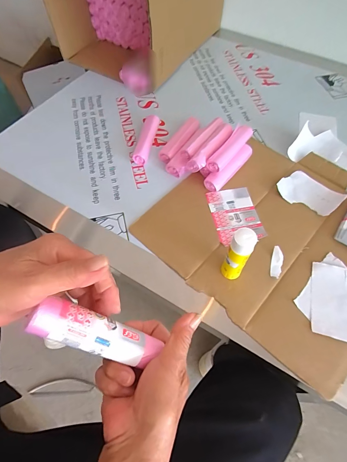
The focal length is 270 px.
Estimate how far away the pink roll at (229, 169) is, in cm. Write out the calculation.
Opposite edges: (207, 189), (250, 146)
True size ≈ 11.2 cm
Size in the image = √((250 - 207)² + (189 - 146)²) = 61 px
Distance = focal length · true size / size in the image = 270 · 11.2 / 61 = 49.6 cm
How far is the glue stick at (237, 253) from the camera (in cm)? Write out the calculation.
Opposite edges: (249, 228), (227, 279)
True size ≈ 7.5 cm
Size in the image = √((249 - 227)² + (279 - 228)²) = 56 px
Distance = focal length · true size / size in the image = 270 · 7.5 / 56 = 36.2 cm
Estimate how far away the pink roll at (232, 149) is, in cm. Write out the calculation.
Opposite edges: (249, 127), (209, 171)
True size ≈ 10.8 cm
Size in the image = √((249 - 209)² + (171 - 127)²) = 59 px
Distance = focal length · true size / size in the image = 270 · 10.8 / 59 = 49.4 cm
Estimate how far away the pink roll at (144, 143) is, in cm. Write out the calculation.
Opposite edges: (153, 115), (137, 165)
True size ≈ 10.5 cm
Size in the image = √((153 - 137)² + (165 - 115)²) = 52 px
Distance = focal length · true size / size in the image = 270 · 10.5 / 52 = 54.5 cm
